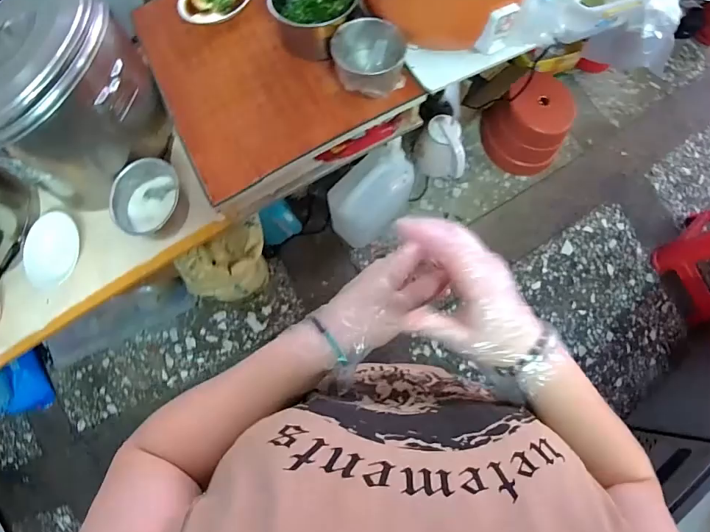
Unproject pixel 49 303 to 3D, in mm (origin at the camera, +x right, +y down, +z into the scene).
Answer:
(-703, 96, 870)

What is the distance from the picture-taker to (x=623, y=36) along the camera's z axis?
36.32 inches

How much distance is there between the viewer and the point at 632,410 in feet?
4.486

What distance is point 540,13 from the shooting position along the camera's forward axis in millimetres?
765

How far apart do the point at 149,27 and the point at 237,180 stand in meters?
0.496

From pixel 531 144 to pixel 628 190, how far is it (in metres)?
0.582

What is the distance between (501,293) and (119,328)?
1.412m

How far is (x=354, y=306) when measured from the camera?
14.36 inches

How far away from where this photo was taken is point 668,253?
1.463 metres

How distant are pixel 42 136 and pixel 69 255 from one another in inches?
10.64

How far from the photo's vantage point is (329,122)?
81.0cm

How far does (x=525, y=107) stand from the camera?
1.297 metres

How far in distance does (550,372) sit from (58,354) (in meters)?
1.635

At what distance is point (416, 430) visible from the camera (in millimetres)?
293

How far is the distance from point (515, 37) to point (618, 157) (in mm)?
1114

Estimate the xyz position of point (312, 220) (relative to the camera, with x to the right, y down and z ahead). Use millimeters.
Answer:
(-141, -152, 1515)

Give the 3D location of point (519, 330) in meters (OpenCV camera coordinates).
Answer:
(0.129, 0.052, 0.338)

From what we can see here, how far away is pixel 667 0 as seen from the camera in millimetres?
816
